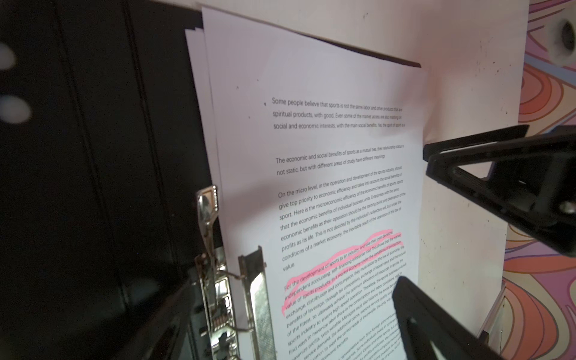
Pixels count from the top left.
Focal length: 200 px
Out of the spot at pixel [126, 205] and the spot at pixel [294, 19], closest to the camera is the spot at pixel [126, 205].
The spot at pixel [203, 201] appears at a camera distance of 99 millimetres.
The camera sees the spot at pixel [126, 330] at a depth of 87 millimetres.
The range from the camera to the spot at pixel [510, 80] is 404 millimetres.
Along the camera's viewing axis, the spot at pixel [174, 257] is 95 millimetres out.
